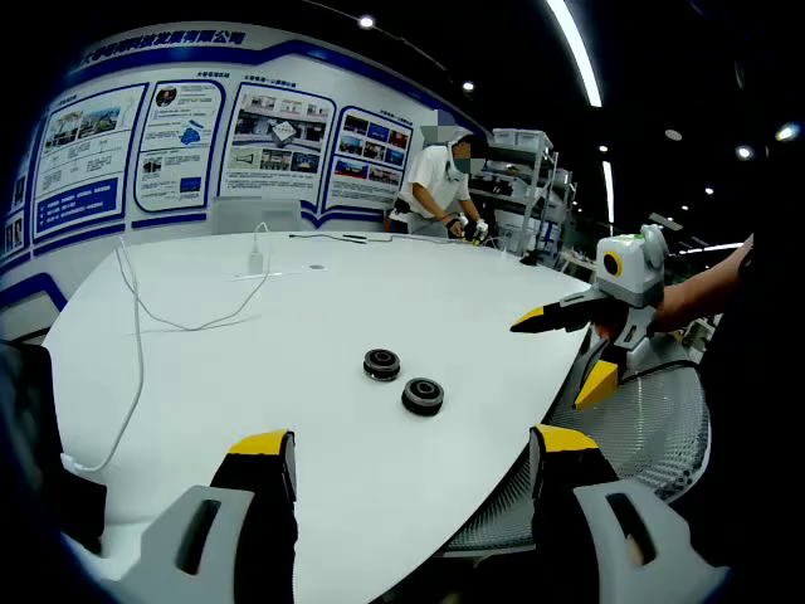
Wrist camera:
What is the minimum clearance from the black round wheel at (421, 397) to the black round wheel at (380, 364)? 3 cm.
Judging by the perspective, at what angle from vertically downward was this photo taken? 69 deg.
